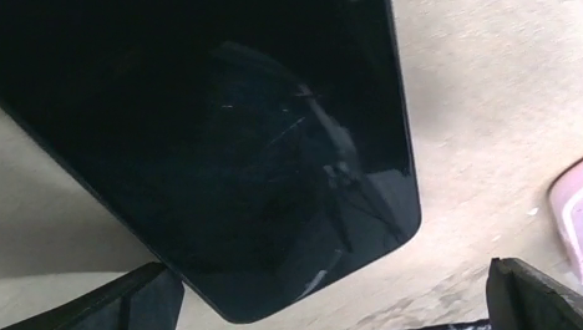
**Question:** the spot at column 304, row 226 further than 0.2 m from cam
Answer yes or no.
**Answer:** no

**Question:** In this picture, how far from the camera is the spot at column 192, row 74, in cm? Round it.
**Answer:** 10 cm

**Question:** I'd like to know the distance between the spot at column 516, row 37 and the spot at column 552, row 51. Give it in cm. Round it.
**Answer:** 2 cm

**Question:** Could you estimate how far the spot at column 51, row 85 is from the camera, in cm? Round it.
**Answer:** 10 cm

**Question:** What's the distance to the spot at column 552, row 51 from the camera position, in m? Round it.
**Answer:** 0.15 m

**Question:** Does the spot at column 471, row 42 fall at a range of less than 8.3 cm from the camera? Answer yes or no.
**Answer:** no

